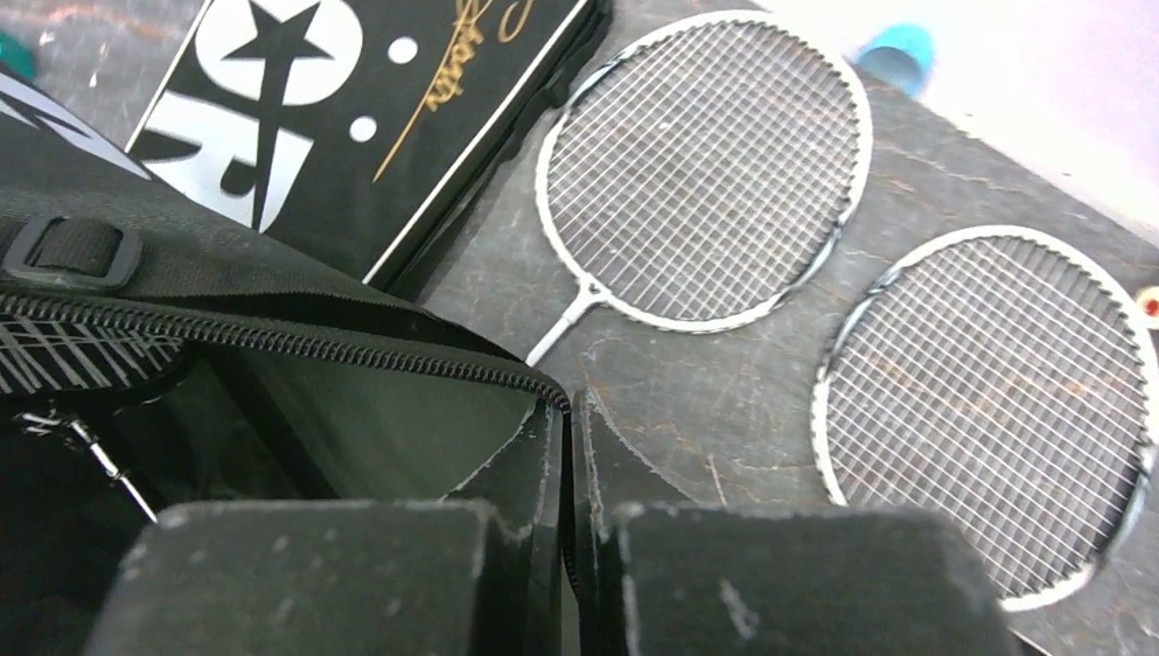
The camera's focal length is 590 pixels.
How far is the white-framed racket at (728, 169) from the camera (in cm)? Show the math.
Actual size ~ 22.7 cm
Edge pixels: (537, 203), (871, 144)
Size in pixels = sqrt((871 - 537)**2 + (203 - 144)**2) = 339 px
Depth = focal length * actual size / size in pixels = 590 * 22.7 / 339 = 39.5 cm
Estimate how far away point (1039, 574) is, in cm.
33.5
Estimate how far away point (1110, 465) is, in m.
0.352
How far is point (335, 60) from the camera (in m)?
0.387
